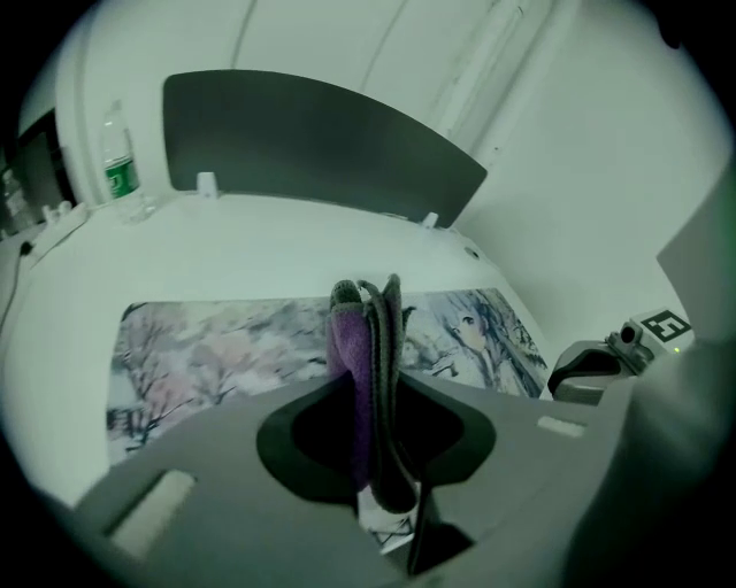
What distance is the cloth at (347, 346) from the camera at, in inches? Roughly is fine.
Approximately 4 inches.

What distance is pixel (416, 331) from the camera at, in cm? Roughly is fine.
Its depth is about 25 centimetres.

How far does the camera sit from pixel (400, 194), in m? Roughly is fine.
Maybe 0.43 metres.

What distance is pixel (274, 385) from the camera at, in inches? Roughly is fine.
The depth is 6 inches.

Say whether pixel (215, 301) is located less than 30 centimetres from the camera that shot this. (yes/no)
yes

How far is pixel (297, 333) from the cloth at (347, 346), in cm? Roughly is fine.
12 centimetres

